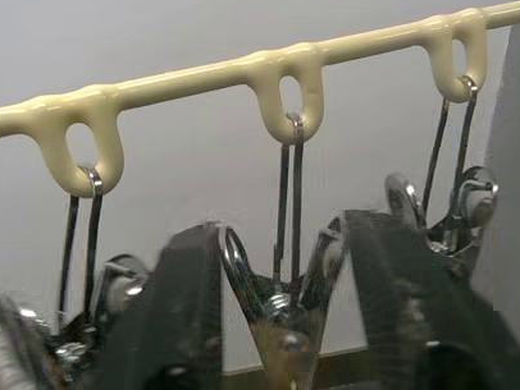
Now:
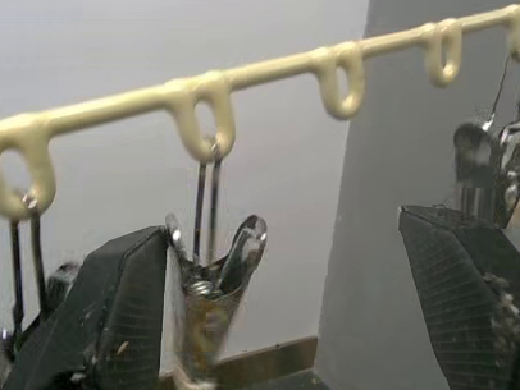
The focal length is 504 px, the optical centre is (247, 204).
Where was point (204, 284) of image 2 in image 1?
moved
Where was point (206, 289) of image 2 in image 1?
moved
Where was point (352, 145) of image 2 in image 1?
[497, 131]
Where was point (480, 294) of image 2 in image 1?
on the gripper
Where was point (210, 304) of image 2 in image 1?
moved
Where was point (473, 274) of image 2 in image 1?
on the gripper
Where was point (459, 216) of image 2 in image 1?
on the gripper
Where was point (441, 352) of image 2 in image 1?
on the gripper
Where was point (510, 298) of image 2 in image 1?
on the gripper
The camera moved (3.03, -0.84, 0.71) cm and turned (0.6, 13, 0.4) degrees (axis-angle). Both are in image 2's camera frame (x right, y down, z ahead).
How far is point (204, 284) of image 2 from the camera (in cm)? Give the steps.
Match in image 1: it moved, so can't triangulate
Depth by eye ~ 9.7 cm
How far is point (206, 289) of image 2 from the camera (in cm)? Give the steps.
Match in image 1: it moved, so can't triangulate
Depth by eye ~ 9.6 cm
